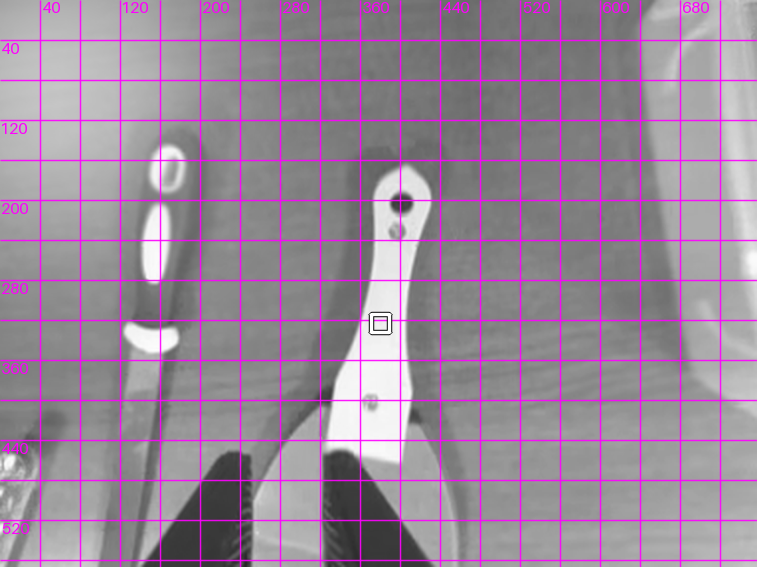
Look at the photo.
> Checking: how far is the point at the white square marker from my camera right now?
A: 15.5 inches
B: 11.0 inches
B
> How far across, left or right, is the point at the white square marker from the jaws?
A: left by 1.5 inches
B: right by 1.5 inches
B
